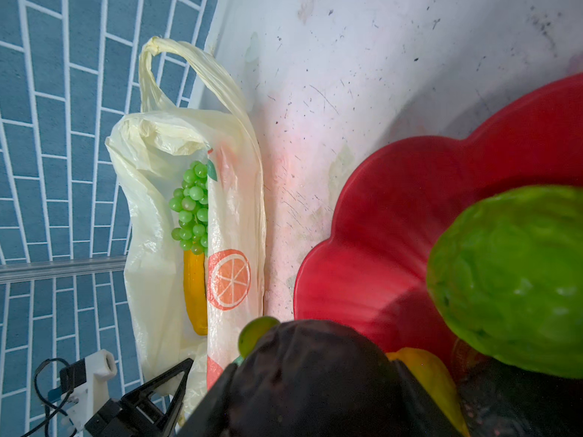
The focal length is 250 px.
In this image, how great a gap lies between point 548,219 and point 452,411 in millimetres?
89

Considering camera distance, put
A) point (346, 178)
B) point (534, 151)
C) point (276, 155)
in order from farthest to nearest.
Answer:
point (276, 155) → point (346, 178) → point (534, 151)

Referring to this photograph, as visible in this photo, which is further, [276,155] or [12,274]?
[12,274]

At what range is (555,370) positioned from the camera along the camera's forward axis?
0.238ft

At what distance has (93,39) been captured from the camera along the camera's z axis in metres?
0.414

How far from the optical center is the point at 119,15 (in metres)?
0.404

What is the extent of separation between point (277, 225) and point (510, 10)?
0.239 meters

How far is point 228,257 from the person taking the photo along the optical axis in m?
0.245

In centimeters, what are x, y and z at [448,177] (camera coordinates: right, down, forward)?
(8.1, -2.0, 12.4)

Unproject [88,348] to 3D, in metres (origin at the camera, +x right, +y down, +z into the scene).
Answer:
(-0.526, 0.316, 0.684)

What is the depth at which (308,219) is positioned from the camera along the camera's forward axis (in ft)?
0.832

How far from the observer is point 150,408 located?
30.7 cm

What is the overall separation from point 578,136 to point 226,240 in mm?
232

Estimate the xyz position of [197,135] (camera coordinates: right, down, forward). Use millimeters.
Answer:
(-93, -77, 261)

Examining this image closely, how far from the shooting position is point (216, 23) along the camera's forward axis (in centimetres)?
41.7

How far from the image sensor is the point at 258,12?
32.2 centimetres

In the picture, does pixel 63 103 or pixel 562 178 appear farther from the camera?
pixel 63 103

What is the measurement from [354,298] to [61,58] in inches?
21.40

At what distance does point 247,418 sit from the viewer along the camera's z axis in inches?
2.63

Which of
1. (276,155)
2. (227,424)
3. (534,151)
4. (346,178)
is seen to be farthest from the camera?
(276,155)

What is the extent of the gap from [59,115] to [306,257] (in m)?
0.545

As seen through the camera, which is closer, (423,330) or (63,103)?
(423,330)

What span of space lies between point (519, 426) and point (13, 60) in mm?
648
